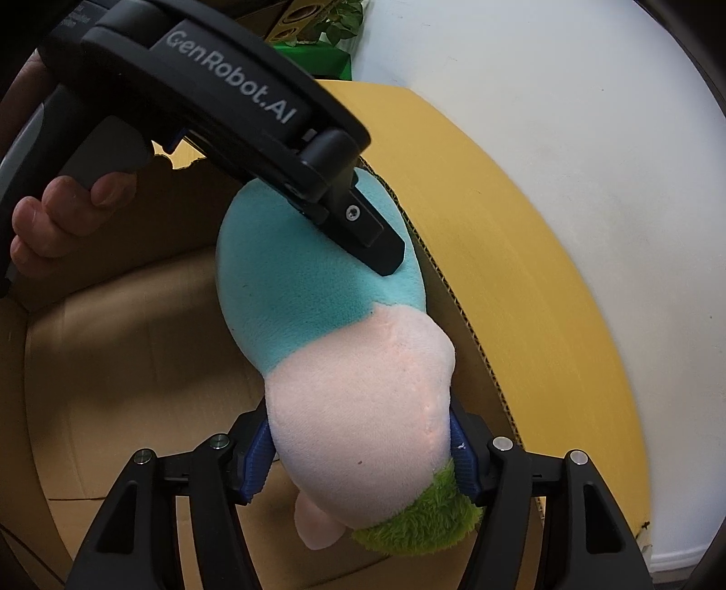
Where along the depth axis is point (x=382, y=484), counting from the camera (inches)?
That's 2.8 inches.
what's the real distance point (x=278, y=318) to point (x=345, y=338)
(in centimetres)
Approximately 2.4 centimetres.
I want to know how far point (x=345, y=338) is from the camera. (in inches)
The depth is 3.6 inches.
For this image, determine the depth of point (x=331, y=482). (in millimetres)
I'd estimate 73 millimetres.
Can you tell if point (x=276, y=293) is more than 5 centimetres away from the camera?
Yep
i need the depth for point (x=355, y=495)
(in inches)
I'd say 2.8 inches.
